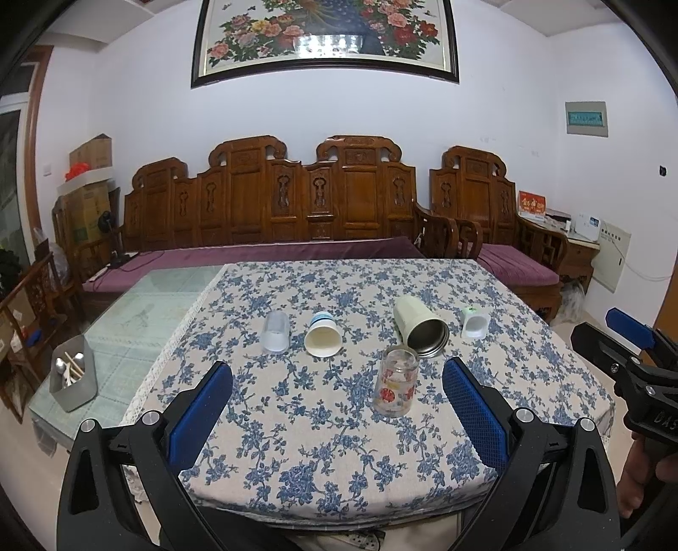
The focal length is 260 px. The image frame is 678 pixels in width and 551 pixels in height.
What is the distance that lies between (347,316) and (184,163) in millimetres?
1617

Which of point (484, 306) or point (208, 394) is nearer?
point (208, 394)

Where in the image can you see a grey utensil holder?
[72, 378]

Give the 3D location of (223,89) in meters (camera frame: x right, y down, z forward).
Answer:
(-0.760, -1.311, 1.217)

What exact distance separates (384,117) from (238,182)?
3.311 feet

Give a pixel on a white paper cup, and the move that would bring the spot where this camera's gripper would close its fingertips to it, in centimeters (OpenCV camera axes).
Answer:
(323,334), offset (-3.0, 5.3, 35.6)

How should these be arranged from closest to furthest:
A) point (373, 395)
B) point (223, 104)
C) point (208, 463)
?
1. point (208, 463)
2. point (373, 395)
3. point (223, 104)

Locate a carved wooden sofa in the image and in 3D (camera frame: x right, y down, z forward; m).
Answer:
[296,203], at (-0.258, -0.514, 1.512)

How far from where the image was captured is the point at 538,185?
4.823 ft

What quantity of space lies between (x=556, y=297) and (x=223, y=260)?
6.237 feet

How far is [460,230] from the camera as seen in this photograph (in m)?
1.140

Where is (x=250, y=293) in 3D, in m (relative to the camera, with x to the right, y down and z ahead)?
(-0.257, 0.014, 0.726)

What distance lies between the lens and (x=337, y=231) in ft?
5.098

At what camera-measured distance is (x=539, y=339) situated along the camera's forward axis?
50.6 centimetres

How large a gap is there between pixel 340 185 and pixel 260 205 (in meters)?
0.507

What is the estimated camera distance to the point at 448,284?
2.557 ft

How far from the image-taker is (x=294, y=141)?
1424mm

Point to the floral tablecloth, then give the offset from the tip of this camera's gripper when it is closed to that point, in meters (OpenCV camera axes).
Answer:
(339, 444), offset (0.001, 0.189, 0.194)

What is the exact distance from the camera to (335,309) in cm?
65.8

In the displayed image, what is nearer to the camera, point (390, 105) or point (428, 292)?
point (428, 292)

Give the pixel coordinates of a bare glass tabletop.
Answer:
(140,313)

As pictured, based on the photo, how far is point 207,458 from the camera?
282 mm

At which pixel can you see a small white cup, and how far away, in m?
(475,323), 0.527 m
